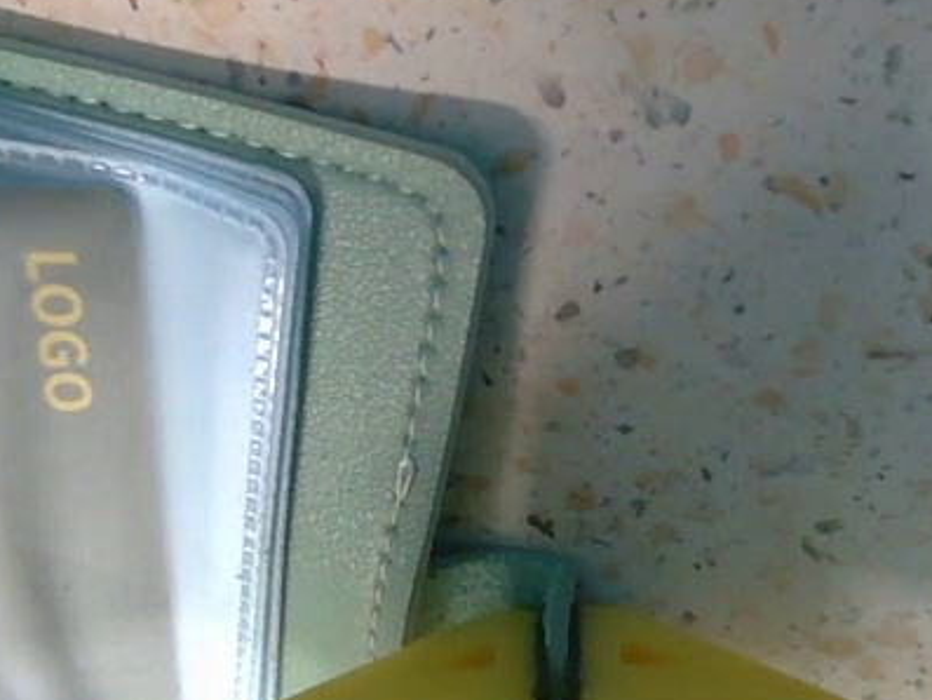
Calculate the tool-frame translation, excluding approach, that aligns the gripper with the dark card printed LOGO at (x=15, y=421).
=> left: 5.2 centimeters, up: 2.4 centimeters
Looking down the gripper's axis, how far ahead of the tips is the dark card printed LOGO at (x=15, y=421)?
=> 0.5 centimeters
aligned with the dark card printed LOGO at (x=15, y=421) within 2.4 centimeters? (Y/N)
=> N
